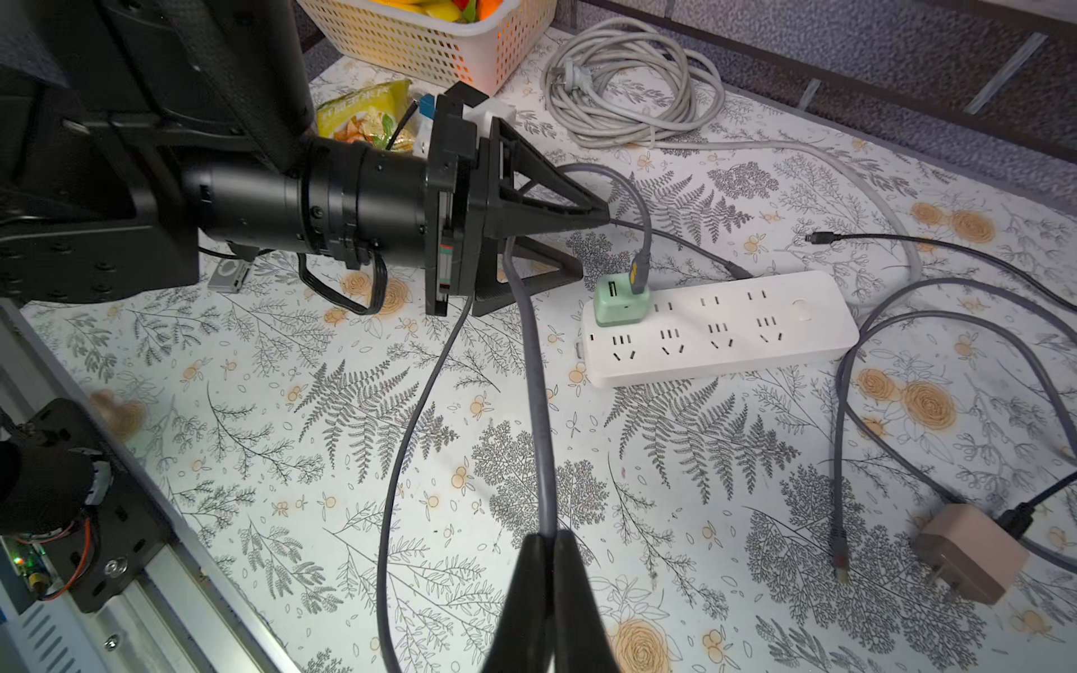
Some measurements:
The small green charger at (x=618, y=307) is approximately 46 mm in width.
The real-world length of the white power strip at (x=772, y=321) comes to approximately 231 mm.
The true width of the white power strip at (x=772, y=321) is 77 mm.
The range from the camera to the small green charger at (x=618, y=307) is 311 mm.
